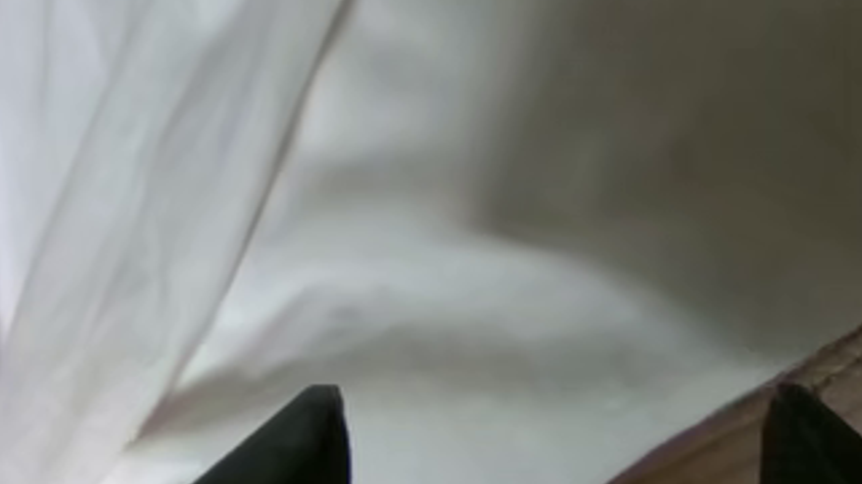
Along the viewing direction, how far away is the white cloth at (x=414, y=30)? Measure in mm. 147
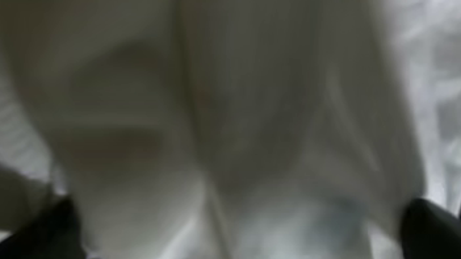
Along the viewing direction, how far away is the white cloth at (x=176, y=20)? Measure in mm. 92
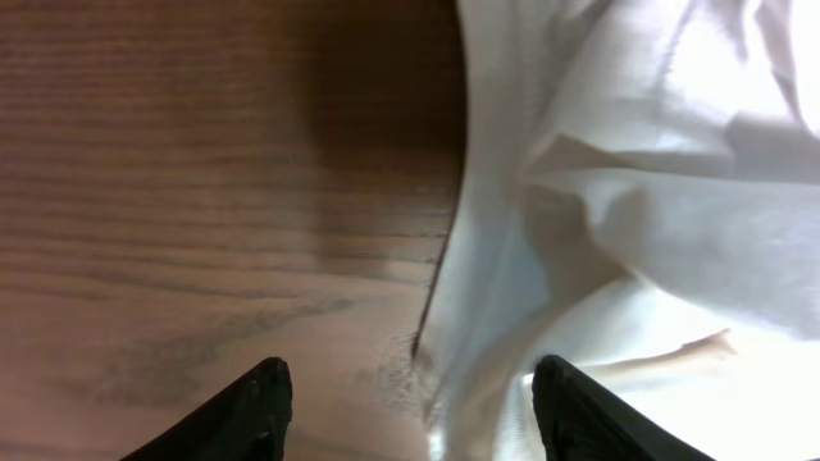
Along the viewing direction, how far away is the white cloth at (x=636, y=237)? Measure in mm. 130
